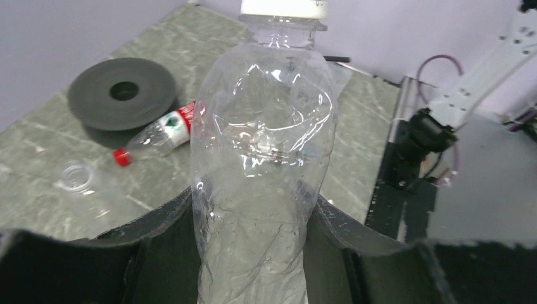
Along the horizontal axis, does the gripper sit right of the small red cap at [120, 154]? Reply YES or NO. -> YES
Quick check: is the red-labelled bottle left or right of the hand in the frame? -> left
